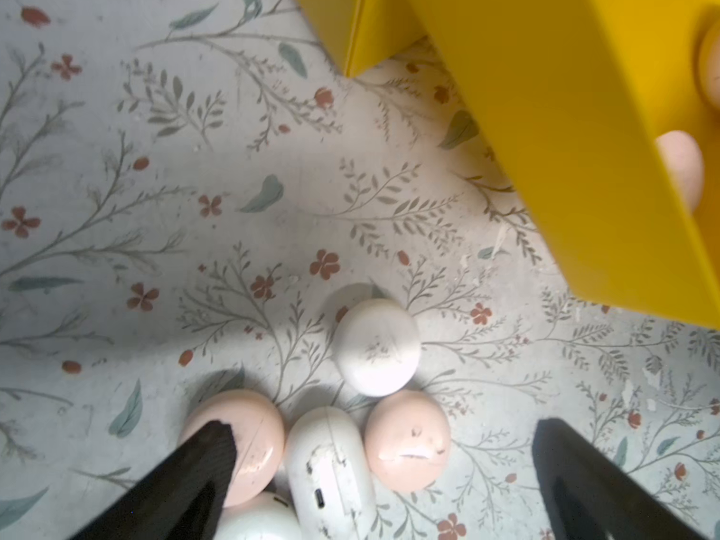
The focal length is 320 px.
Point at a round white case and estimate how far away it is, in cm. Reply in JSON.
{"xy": [375, 347], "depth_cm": 16.7}
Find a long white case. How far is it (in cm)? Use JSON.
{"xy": [329, 468], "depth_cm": 15.6}
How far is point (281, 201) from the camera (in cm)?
18.1
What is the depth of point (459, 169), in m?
0.209
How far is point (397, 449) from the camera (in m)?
0.167
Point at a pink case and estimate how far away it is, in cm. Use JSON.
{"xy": [409, 439], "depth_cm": 16.9}
